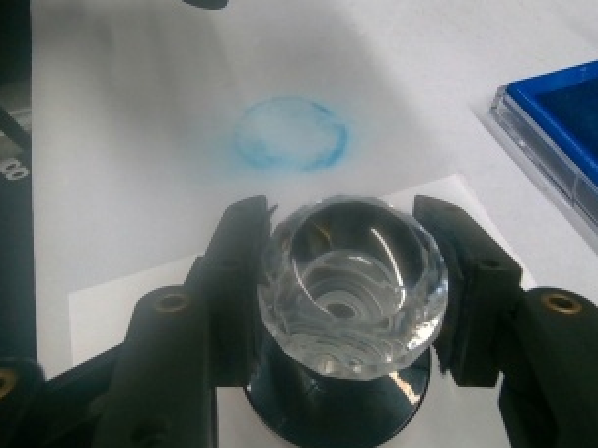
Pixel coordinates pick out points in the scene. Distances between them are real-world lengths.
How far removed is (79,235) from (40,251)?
0.55 inches

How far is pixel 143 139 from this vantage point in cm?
18.4

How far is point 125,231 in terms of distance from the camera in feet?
0.519

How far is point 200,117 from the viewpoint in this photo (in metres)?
0.191

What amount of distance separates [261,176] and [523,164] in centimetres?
10.7

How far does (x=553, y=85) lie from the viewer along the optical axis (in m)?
0.177

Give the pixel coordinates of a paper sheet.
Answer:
(125,289)

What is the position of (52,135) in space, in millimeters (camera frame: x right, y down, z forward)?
(-107, -39, 186)

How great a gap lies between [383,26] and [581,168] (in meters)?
0.126

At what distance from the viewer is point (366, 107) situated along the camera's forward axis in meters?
0.193

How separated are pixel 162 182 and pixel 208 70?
0.231ft

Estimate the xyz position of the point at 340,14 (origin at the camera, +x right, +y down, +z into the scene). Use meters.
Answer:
(0.023, -0.115, 0.233)

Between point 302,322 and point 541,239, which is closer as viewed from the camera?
point 302,322

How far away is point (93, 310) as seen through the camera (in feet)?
0.464

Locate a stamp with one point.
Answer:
(352, 281)

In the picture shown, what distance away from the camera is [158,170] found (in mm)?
174

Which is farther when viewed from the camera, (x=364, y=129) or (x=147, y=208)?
(x=364, y=129)

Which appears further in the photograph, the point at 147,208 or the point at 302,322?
the point at 147,208

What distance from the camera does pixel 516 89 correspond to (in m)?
0.176
